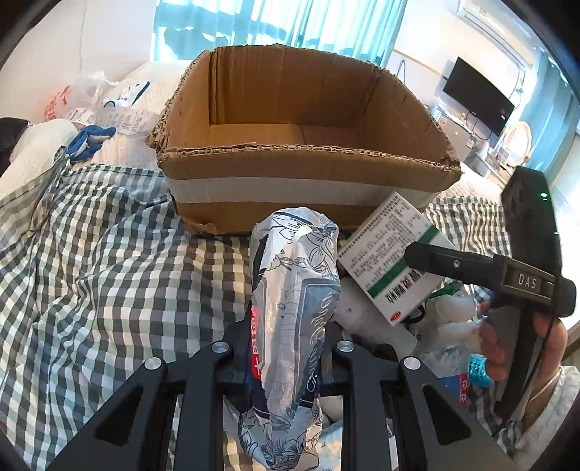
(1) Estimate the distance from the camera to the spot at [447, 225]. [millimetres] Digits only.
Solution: 295
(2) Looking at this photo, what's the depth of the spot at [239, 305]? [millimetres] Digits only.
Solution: 172
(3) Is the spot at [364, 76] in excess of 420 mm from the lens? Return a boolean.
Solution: false
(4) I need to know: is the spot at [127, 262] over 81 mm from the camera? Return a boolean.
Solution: true
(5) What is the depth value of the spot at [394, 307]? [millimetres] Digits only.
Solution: 151
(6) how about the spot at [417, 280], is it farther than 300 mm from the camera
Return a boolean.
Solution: false
